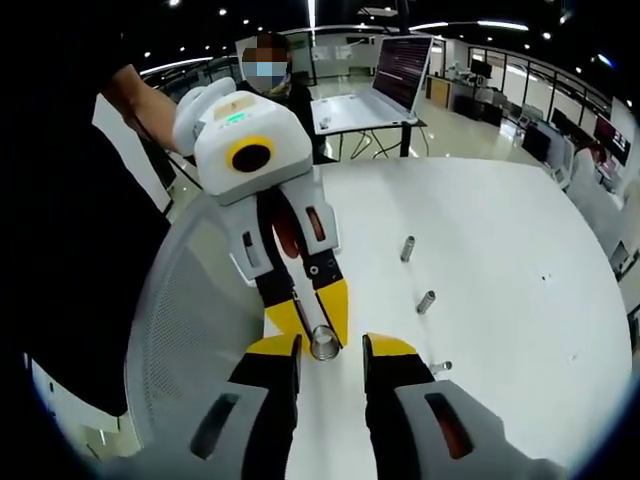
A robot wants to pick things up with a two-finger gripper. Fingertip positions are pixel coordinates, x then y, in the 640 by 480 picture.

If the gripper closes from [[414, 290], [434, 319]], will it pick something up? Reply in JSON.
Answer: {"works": true}

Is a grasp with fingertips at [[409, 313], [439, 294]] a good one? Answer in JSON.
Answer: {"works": true}

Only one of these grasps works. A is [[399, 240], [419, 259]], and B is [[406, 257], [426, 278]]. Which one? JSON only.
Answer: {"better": "A", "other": "finger_hits_object"}

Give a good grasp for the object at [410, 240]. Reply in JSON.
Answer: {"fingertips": [[397, 239], [419, 262]]}

